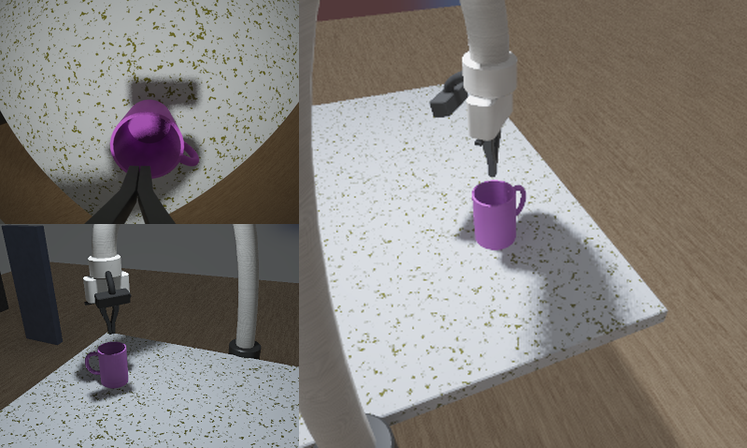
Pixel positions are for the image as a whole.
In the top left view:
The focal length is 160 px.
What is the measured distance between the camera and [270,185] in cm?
133.4

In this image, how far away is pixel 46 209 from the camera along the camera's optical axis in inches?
58.53

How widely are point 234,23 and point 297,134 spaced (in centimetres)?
191.6

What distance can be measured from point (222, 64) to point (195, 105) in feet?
0.255

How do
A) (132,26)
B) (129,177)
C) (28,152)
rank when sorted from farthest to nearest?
(28,152) → (132,26) → (129,177)

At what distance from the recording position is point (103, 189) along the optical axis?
10.26 inches

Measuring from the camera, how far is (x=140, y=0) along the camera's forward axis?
19.6 centimetres

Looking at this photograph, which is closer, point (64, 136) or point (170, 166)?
point (170, 166)

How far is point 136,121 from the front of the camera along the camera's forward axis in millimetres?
229

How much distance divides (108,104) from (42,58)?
0.496ft

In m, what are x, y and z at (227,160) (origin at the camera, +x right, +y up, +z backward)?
(0.140, -0.087, -0.244)

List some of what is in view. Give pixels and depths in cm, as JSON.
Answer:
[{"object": "mug", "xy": [150, 140], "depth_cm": 23.4}]

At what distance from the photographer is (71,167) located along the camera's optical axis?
0.254 m

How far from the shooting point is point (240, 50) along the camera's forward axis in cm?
20.7

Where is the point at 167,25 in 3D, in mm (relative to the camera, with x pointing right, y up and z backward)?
(27, 128, -204)

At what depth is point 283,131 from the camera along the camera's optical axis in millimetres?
1199

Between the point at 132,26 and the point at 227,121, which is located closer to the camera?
the point at 132,26

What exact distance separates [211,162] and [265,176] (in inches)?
67.97
